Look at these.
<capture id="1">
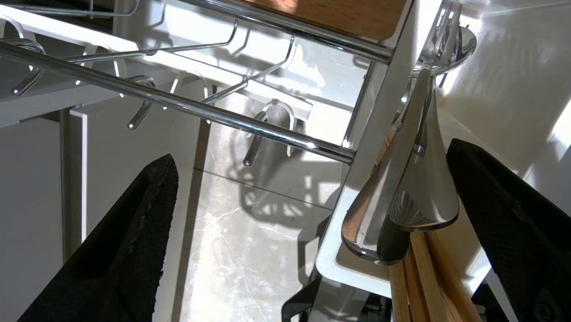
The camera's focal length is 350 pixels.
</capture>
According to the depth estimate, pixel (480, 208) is 0.103 meters from the camera.
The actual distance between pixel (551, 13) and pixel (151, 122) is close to 0.469 meters.
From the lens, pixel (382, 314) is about 0.620 meters away.
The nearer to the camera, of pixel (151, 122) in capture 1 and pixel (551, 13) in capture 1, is pixel (551, 13) in capture 1.
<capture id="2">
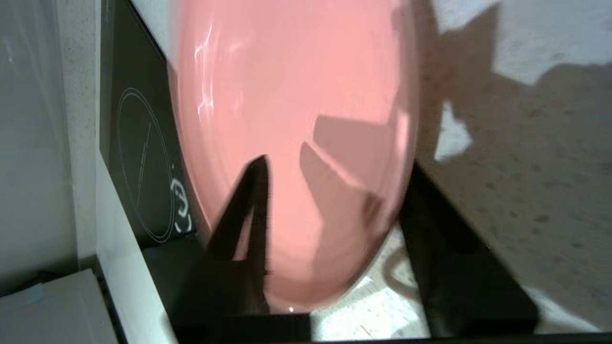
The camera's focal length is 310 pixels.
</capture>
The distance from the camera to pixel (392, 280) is 0.149 meters.
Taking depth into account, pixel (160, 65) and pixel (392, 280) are 0.273 meters apart.
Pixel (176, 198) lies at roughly 0.325 meters from the camera.
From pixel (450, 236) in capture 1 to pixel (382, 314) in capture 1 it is 0.514 meters.
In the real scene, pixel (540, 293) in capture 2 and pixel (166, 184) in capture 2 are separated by 0.329 meters, point to point.
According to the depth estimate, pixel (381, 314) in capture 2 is 0.159 meters from the camera.
